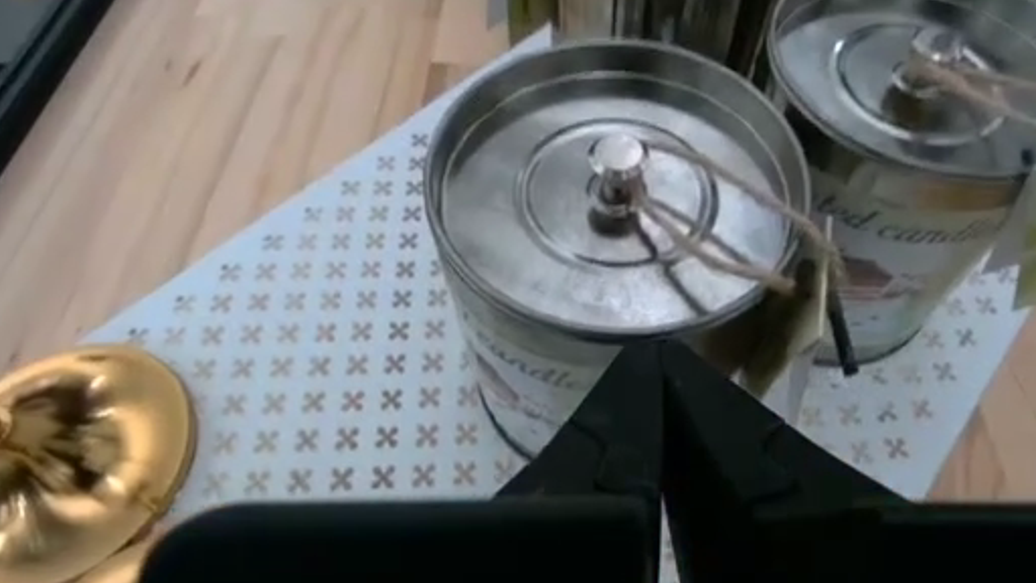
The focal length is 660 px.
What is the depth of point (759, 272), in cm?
11.9
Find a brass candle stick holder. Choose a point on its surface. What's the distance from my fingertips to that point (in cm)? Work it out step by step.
Where the fingertips would meet: pixel (659, 378), depth ≈ 11.0 cm
Brass candle stick holder: pixel (73, 438), depth ≈ 17.1 cm
Ahead = object depth − fingertip depth = 17.1 − 11.0 = 6.1 cm
Right of the fingertips ≈ -14.8 cm
Down from the fingertips ≈ 2.7 cm
Straight-line distance = √(ahead² + right² + down²) = √(6.1² + (-14.8)² + 2.7²) = 16.2 cm
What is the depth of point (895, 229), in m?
0.148
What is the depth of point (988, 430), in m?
0.341
